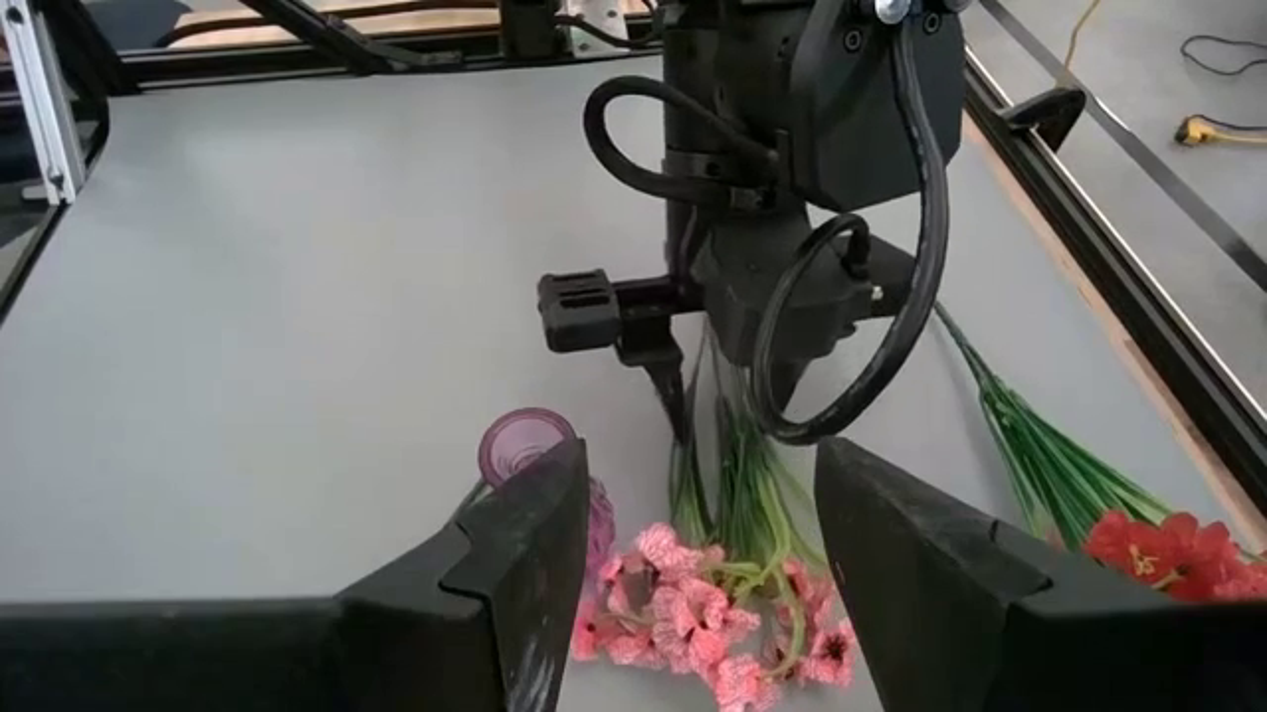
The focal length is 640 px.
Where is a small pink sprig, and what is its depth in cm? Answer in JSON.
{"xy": [662, 620], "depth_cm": 28.0}
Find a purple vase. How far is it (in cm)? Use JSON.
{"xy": [521, 436], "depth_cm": 24.7}
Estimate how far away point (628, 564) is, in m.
0.294
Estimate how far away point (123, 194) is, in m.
0.491
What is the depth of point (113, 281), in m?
0.439
